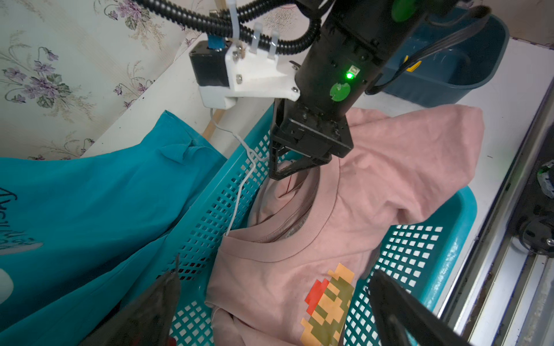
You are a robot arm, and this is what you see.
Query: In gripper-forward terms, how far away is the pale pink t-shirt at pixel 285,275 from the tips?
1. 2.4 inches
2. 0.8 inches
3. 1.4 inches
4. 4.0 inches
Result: 4.
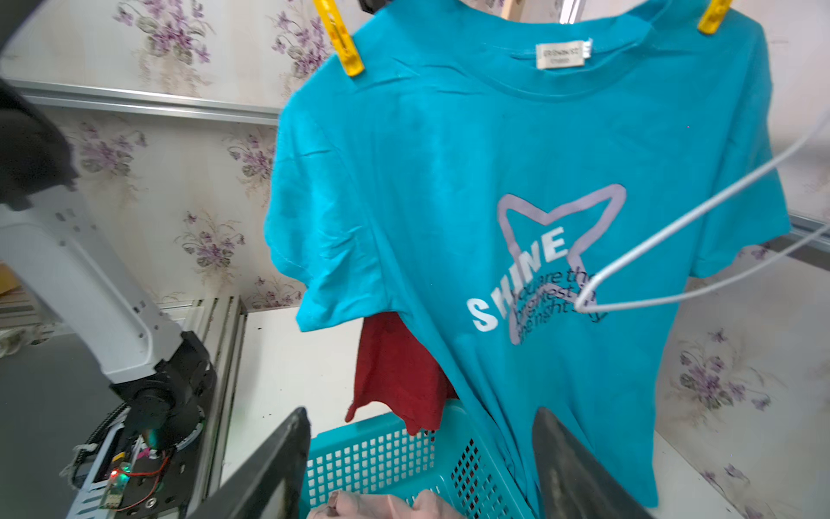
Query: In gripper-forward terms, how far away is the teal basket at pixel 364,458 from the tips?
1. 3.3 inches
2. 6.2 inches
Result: 2.
